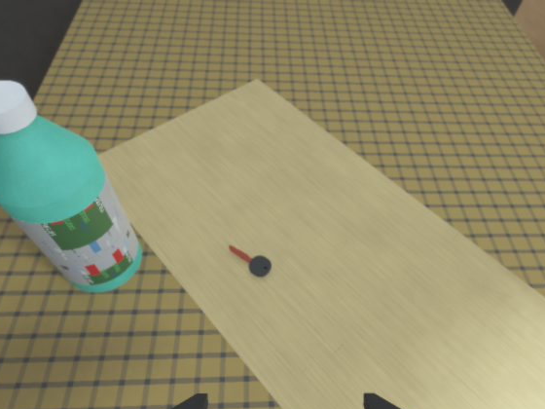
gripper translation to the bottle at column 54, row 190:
145 millimetres to the left, 79 millimetres up, 97 millimetres forward
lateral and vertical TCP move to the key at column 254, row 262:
29 millimetres to the left, 3 millimetres up
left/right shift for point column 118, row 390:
131 millimetres to the left
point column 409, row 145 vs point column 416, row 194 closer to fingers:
point column 416, row 194
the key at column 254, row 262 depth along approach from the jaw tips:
210 millimetres
